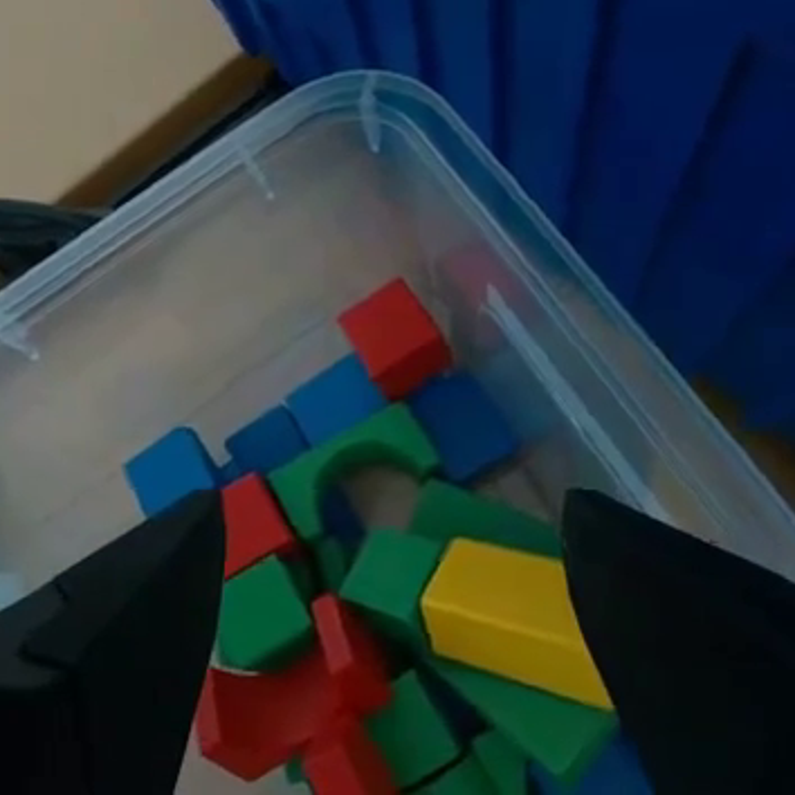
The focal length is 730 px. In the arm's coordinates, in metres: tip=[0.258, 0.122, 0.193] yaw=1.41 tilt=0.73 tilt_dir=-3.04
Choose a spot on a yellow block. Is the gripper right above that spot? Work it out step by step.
Yellow block: at (515, 623)
Going straight down, the gripper lands at: (463, 596)
Offset right in the image: about 0.014 m
Offset up in the image: about -0.008 m
Image right, in the arm's axes = (cos(yaw), sin(yaw)) = (cos(1.41), sin(1.41)) = (0.160, 0.987)
Image up, in the arm's axes = (-sin(yaw), cos(yaw)) = (-0.987, 0.160)
Move = offset right * image right + offset up * image up = 0.014 * (0.160, 0.987) + (-0.008) * (-0.987, 0.160) = (0.010, 0.013) m
Target = tip + move = (0.258, 0.122) + (0.010, 0.013) = (0.268, 0.135) m
Distance to move = sqrt(0.010^2 + 0.013^2) = 0.016 m
Lined up (within 0.02 m)? 0.016 < 0.02, so yes
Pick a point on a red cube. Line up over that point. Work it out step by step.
Red cube: at (396, 335)
Going straight down, the gripper lands at: (463, 596)
Offset right in the image: about -0.021 m
Offset up in the image: about 0.096 m
Image right, in the arm's axes = (cos(yaw), sin(yaw)) = (cos(1.41), sin(1.41)) = (0.160, 0.987)
Image up, in the arm's axes = (-sin(yaw), cos(yaw)) = (-0.987, 0.160)
Move = offset right * image right + offset up * image up = -0.021 * (0.160, 0.987) + 0.096 * (-0.987, 0.160) = (-0.098, -0.005) m
Target = tip + move = (0.258, 0.122) + (-0.098, -0.005) = (0.160, 0.117) m
Distance to move = sqrt((-0.098)^2 + (-0.005)^2) = 0.098 m
Lined up already (within 0.02 m)? 0.098 >= 0.02, so no
